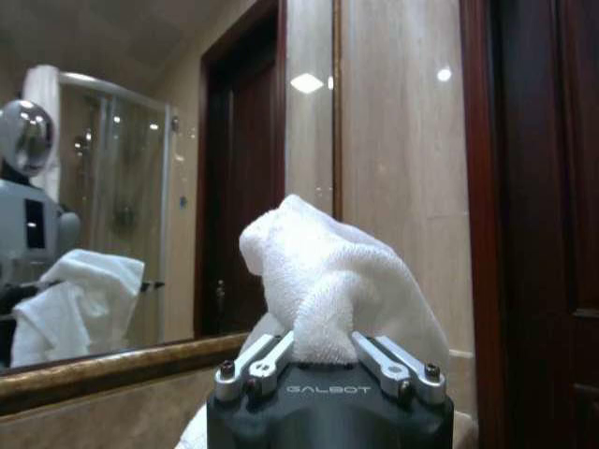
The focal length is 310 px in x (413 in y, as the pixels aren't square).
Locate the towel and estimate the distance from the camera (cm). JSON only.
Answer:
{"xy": [328, 271], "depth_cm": 18.2}

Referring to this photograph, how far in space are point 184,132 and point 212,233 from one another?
1.804 ft

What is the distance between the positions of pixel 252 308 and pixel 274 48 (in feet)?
3.102

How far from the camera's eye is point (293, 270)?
0.609 ft

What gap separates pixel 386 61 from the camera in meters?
1.004

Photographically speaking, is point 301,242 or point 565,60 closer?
point 301,242

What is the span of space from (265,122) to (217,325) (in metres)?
0.832

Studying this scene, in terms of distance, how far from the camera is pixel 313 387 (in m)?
0.128

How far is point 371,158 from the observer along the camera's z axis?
100.8 cm

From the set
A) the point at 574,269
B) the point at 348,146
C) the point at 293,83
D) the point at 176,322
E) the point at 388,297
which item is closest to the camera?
the point at 388,297

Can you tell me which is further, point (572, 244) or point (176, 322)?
point (176, 322)

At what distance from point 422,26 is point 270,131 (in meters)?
0.753

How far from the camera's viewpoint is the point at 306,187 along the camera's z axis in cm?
117.0

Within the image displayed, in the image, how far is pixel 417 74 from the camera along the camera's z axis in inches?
36.33

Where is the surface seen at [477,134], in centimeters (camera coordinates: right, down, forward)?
(44.6, -18.3, 78.8)

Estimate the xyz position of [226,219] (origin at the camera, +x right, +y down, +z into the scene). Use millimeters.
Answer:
(-425, -36, 1655)

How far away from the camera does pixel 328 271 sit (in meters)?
0.182

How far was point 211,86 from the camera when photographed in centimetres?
182.6
